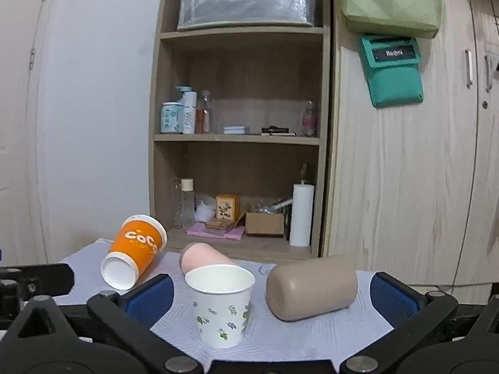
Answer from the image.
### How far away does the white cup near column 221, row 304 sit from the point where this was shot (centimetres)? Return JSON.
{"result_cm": 28.8}

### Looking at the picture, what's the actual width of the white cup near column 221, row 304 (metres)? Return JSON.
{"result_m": 0.058}

